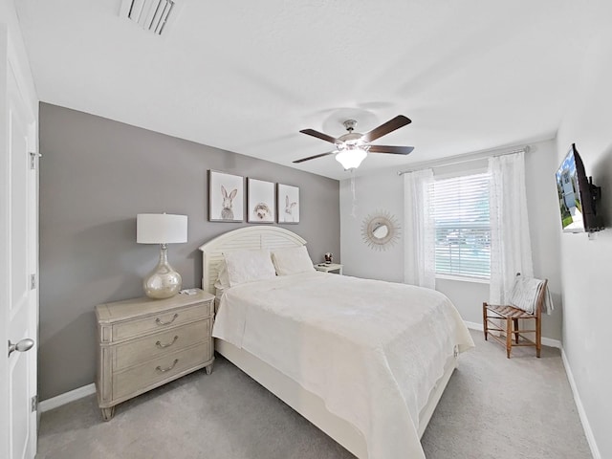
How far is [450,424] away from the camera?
6.07ft

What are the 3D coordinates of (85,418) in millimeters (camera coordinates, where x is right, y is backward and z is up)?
(-1714, -1956, -1469)

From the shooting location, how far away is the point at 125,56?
5.33 ft

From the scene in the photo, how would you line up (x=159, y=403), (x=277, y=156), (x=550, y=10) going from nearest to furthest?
1. (x=550, y=10)
2. (x=159, y=403)
3. (x=277, y=156)

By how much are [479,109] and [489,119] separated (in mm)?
307

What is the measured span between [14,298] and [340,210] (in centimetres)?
466

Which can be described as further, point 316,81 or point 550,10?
point 316,81

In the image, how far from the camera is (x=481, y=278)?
11.7ft

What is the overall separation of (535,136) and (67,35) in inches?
171

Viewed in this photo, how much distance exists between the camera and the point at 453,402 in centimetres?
209

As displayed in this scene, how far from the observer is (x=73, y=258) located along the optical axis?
7.33 feet

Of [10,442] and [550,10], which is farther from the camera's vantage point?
[550,10]

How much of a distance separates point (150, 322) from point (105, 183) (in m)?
1.41

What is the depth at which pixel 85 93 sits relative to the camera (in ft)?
6.64

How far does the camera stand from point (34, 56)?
1.60 m

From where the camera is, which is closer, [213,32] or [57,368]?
[213,32]

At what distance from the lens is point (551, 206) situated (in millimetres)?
3082

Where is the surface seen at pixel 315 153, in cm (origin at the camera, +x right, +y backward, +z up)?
(13, -360, 109)

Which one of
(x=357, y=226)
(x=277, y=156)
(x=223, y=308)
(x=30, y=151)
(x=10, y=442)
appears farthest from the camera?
(x=357, y=226)

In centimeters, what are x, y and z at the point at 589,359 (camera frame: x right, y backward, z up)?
(197, -175, -90)

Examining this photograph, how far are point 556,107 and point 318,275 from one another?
118 inches

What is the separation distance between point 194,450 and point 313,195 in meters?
3.81

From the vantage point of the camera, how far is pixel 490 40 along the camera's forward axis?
1.48 metres
